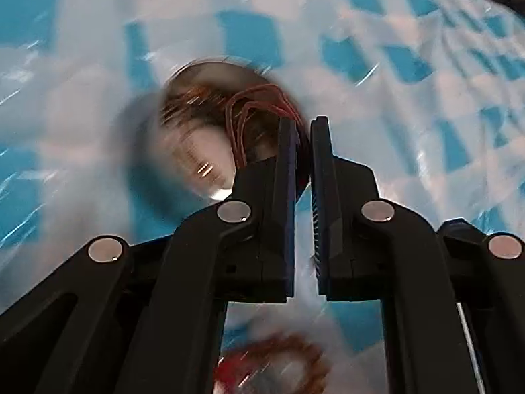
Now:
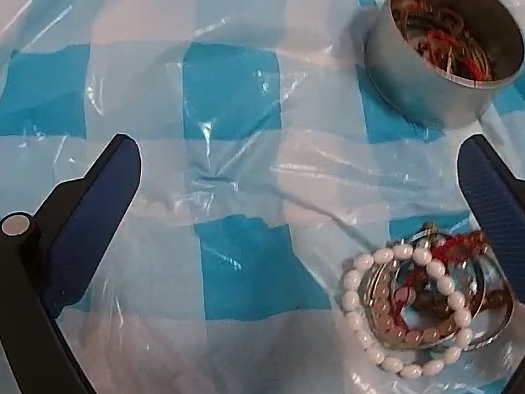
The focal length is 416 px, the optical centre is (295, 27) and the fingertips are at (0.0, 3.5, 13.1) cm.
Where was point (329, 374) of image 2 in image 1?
out of view
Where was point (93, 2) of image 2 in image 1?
out of view
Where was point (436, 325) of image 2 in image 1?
out of view
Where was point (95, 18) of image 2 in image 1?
out of view
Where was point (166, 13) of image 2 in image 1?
out of view
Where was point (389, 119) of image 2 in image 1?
[160, 225]
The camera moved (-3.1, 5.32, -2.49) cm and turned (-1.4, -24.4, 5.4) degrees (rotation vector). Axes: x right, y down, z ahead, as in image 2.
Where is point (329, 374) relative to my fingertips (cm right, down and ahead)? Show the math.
Same point in image 1: out of view, so can't triangulate
Estimated depth: about 12.2 cm
Right of the camera: about 1.3 cm
Down from the camera: about 13.9 cm
Offset = (right, down, depth) - fingertips = (1.3, 13.9, 12.2) - (0.0, 3.5, 13.1) = (1.3, 10.4, -0.9) cm
If I closed now, would that point be between the fingertips? no
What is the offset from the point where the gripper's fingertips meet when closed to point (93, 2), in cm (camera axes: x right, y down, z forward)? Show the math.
Same point in image 1: out of view, so can't triangulate
Estimated depth: about 22.0 cm
Right of the camera: about -11.7 cm
Down from the camera: about -1.4 cm
Offset = (right, down, depth) - fingertips = (-11.7, -1.4, 22.0) - (0.0, 3.5, 13.1) = (-11.7, -4.9, 8.9) cm
If I closed now, would that point be between the fingertips? no
